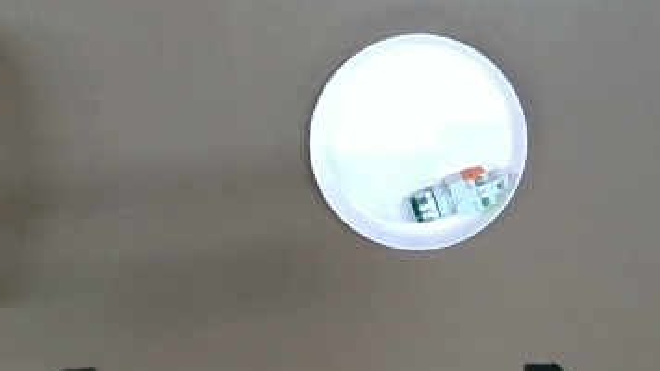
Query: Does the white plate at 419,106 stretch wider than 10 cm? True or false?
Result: True
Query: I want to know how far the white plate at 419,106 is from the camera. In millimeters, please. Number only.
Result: 619
